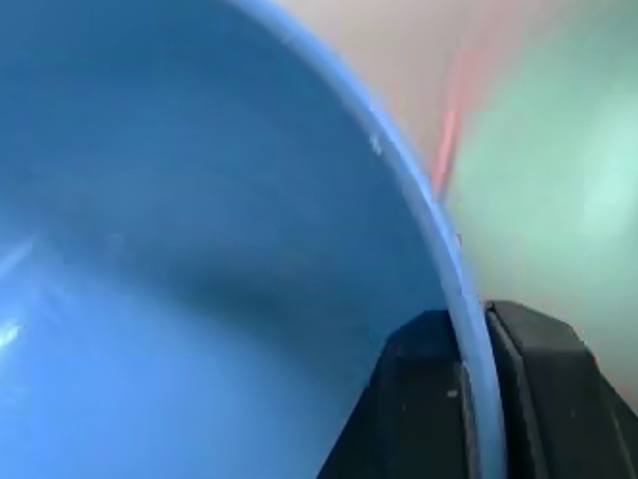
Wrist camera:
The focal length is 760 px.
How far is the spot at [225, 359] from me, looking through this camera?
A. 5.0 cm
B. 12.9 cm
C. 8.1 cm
B
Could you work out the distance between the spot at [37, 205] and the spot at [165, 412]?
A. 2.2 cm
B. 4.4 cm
B
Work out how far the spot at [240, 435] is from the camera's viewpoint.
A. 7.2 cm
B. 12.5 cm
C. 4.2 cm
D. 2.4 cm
B
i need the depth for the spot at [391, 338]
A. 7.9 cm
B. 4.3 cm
A
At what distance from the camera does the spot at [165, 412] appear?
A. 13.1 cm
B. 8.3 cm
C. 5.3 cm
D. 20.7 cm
A
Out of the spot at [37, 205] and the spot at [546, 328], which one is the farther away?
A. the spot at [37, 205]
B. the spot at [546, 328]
A
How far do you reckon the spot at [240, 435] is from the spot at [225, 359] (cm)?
1.3 cm
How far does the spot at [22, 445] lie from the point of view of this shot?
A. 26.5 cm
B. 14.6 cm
B
